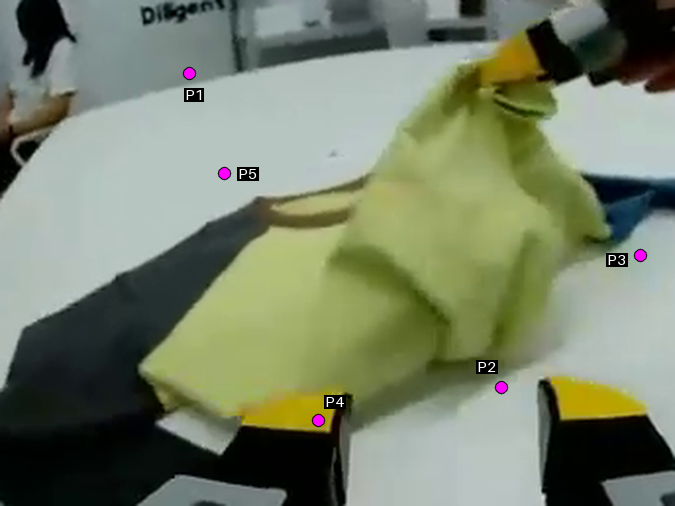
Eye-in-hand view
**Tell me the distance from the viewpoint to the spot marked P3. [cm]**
25.3 cm

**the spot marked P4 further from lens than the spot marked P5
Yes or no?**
no

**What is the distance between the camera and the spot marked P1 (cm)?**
228.0 cm

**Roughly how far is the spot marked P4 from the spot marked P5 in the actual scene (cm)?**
39.2 cm

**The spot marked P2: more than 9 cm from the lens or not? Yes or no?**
yes

